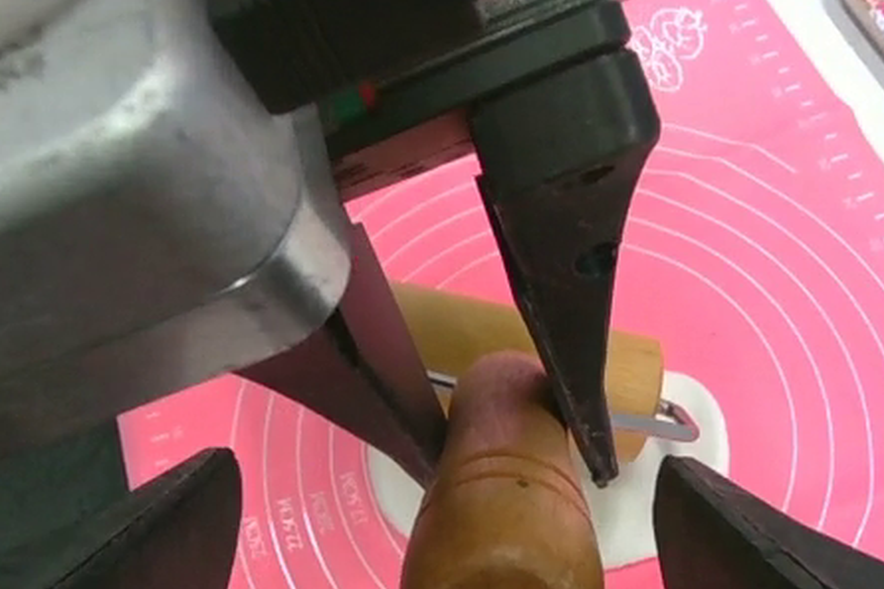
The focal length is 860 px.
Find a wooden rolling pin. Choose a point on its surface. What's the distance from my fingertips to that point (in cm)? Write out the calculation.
Where the fingertips would meet: at (445, 471), depth ≈ 14.9 cm
Wooden rolling pin: at (502, 574), depth ≈ 10.9 cm
Ahead = object depth - fingertip depth = 10.9 - 14.9 = -4.0 cm
Right of the fingertips ≈ 0.8 cm
Down from the fingertips ≈ 0.8 cm
Distance = √(ahead² + right² + down²) = √((-4.0)² + 0.8² + 0.8²) = 4.2 cm
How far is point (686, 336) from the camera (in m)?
0.30
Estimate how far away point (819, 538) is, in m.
0.10
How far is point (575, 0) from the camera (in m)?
0.11
